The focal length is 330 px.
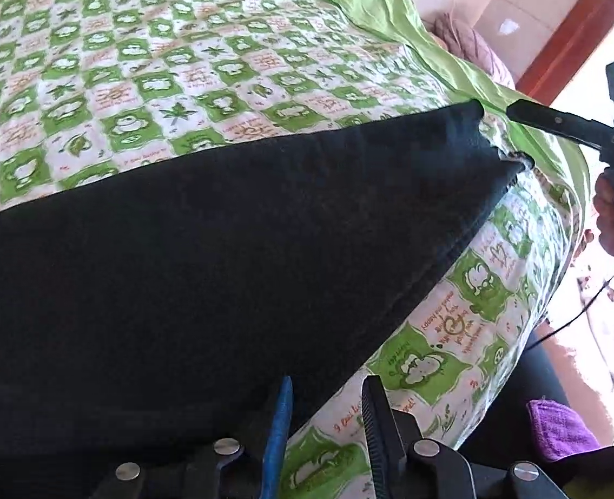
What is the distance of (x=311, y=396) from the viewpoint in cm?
13.1

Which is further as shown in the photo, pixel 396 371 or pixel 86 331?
pixel 396 371

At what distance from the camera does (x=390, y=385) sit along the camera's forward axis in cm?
15.2

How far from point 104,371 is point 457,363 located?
167 millimetres

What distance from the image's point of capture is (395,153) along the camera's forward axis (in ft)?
0.744

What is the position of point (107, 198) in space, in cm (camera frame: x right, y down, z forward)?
(-9.3, -2.7, 13.5)

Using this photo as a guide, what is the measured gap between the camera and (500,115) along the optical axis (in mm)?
396

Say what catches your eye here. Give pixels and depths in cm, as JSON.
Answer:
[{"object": "black pants", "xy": [182, 260], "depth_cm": 13.6}, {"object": "green-and-white checked quilt", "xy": [117, 54], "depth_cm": 25.5}]

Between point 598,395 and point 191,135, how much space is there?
4.228 ft

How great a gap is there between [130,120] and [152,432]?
0.206m

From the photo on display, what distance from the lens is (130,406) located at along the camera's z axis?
9.9 centimetres

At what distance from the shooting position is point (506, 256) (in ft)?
0.731

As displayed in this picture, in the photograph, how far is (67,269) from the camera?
0.115m

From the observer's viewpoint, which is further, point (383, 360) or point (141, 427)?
point (383, 360)

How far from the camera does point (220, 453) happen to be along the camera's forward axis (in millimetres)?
69

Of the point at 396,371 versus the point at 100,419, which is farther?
the point at 396,371

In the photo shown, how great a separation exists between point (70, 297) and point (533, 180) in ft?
1.469

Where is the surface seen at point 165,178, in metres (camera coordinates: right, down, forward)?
(-0.069, -0.037, 0.152)
